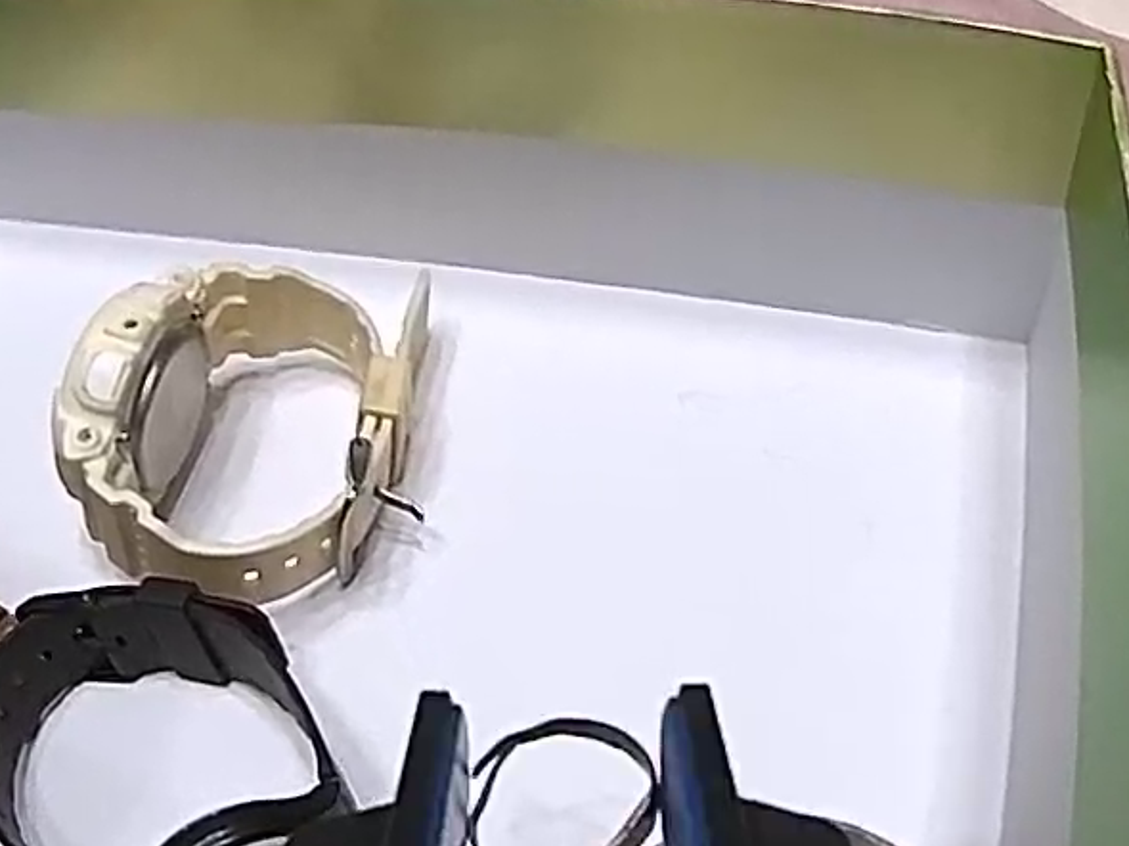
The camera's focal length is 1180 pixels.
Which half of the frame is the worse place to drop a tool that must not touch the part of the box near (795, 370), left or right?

Right

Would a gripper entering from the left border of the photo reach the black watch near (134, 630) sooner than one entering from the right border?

Yes

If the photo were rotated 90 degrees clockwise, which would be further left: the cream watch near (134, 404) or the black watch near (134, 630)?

The black watch

